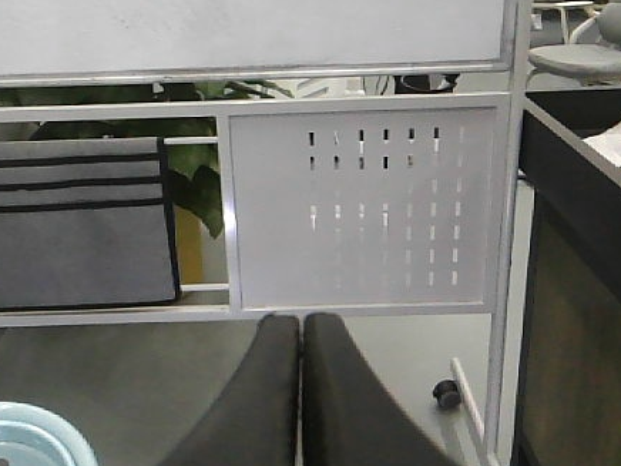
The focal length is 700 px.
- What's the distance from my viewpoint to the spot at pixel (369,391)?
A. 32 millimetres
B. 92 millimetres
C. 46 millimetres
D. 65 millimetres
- B
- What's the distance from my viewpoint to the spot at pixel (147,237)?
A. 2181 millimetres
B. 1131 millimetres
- B
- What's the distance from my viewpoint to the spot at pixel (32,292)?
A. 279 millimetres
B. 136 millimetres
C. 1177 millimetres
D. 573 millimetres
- C
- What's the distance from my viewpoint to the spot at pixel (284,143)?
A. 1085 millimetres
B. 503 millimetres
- A
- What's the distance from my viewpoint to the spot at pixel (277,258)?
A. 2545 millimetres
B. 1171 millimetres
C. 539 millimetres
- B
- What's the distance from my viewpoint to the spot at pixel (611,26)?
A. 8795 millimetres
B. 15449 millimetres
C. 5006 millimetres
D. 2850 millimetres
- D
